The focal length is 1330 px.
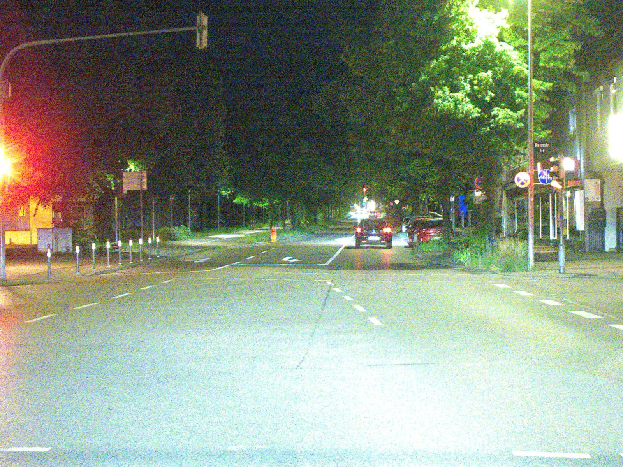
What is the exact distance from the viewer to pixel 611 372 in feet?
43.4

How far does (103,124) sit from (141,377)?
48.0 meters

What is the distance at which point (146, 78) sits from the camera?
58261 millimetres

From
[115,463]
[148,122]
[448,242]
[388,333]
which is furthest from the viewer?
[148,122]

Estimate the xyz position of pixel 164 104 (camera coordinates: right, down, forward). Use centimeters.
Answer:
(-670, -581, 6066)

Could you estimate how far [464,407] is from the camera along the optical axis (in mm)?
10611

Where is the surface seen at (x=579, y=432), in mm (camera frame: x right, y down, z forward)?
(1917, 1410, 9513)

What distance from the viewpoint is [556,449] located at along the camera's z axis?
8788 mm

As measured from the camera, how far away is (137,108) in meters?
59.3

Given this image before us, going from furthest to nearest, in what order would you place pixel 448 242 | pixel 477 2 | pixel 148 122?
pixel 148 122 > pixel 448 242 > pixel 477 2

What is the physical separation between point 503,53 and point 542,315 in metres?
18.4

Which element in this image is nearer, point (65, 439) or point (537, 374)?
point (65, 439)

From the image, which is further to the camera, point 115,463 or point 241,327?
point 241,327

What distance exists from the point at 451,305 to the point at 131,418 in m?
13.8

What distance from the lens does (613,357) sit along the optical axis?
1459 centimetres

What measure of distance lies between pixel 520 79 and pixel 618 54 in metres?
11.7

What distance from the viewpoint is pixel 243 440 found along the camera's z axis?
9053mm

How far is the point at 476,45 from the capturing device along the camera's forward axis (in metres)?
38.1

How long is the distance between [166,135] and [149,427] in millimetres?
59358

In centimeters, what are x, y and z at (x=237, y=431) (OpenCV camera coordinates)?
(-53, 139, 946)

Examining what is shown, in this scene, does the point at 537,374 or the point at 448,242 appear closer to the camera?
the point at 537,374

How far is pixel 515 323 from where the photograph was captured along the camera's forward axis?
1961 cm

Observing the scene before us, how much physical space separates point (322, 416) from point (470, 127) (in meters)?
32.8
